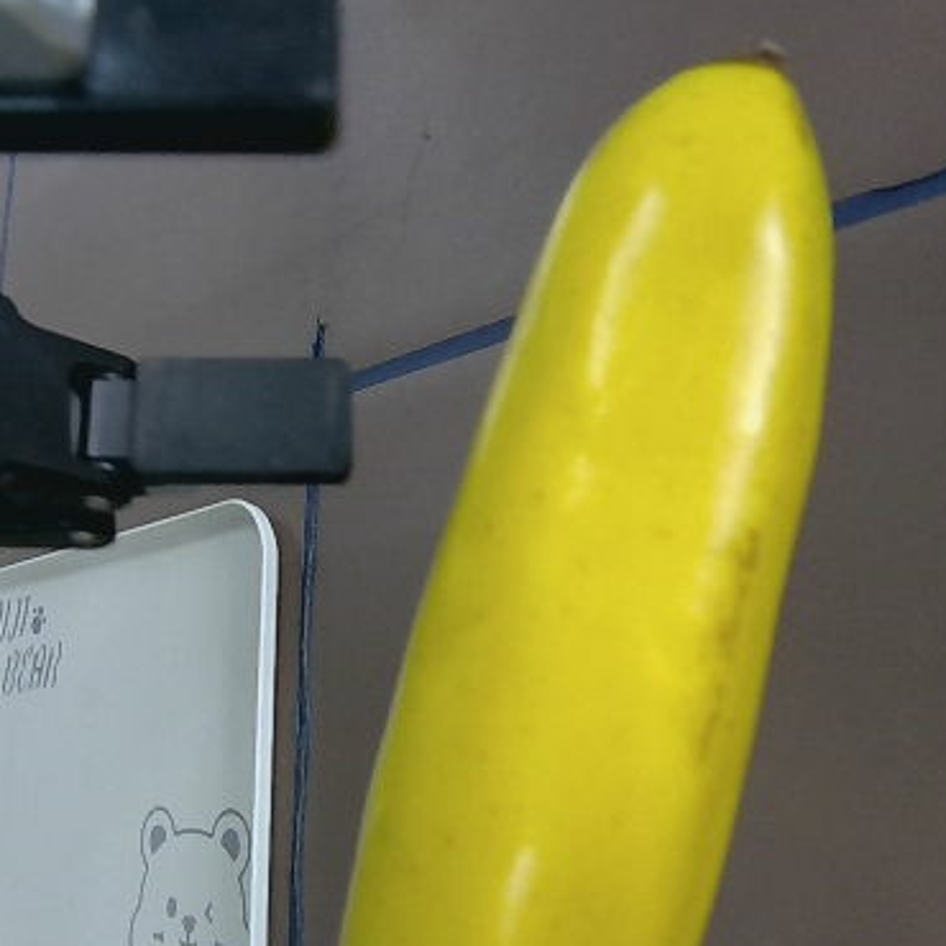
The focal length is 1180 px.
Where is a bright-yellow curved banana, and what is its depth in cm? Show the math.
Position in the image: (561, 765)
Endpoints: (433, 570), (769, 649)
Size in pixels = sqrt((769 - 433)**2 + (649 - 570)**2) = 345 px
True size ~ 3.6 cm
Distance from the camera = focal length * true size / size in pixels = 1180 * 3.6 / 345 = 12.3 cm
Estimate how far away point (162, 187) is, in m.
0.75
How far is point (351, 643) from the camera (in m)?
0.54
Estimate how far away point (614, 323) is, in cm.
12.4
